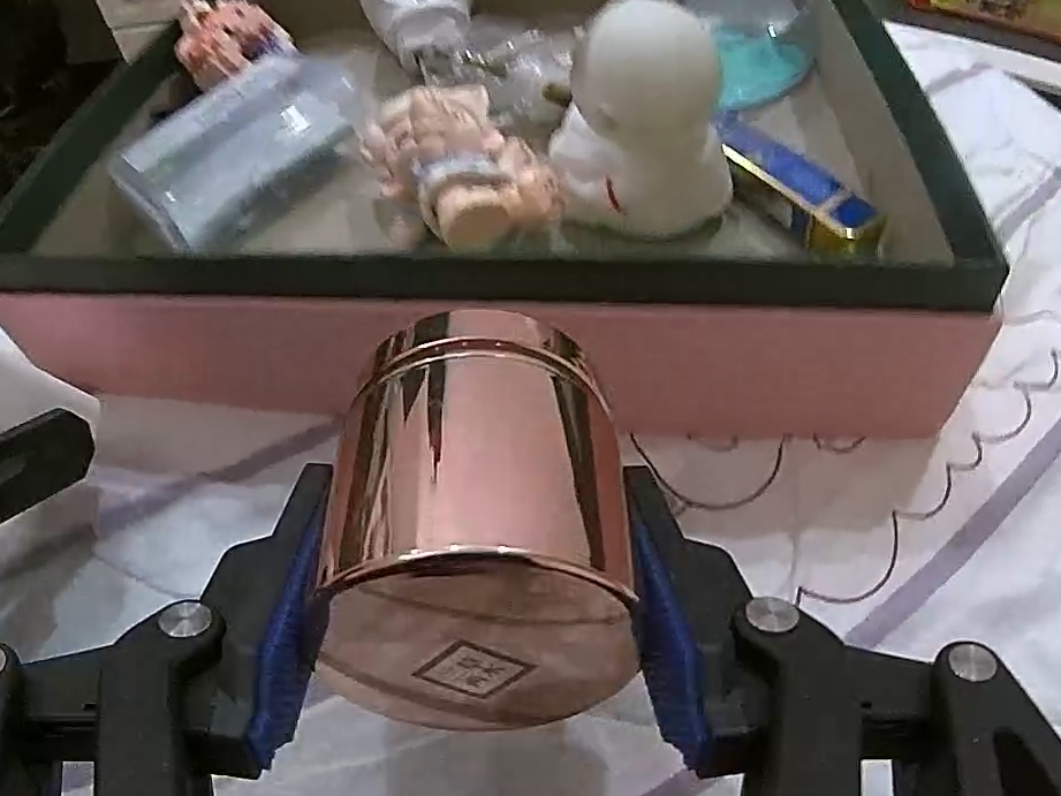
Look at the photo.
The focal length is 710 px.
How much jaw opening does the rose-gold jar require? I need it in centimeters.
3.9

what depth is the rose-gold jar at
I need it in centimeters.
7.6

